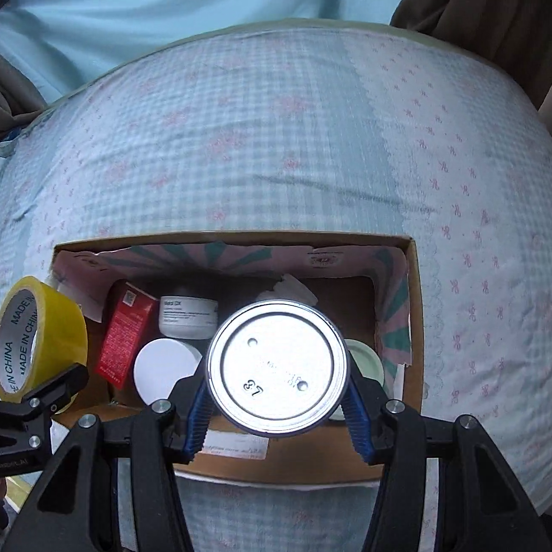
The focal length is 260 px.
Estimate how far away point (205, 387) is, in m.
0.087
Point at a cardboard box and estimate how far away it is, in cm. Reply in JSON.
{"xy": [414, 340], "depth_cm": 14.3}
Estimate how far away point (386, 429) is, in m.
0.067
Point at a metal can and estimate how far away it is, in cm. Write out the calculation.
Location: (278, 368)
Edge pixels: (205, 368), (350, 368)
Size in the image = 350 - 205 = 145 px
Physical size ≈ 5.1 cm
Distance = focal length × physical size / size in the image = 260 × 5.1 / 145 = 9.1 cm
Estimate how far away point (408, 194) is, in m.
0.246
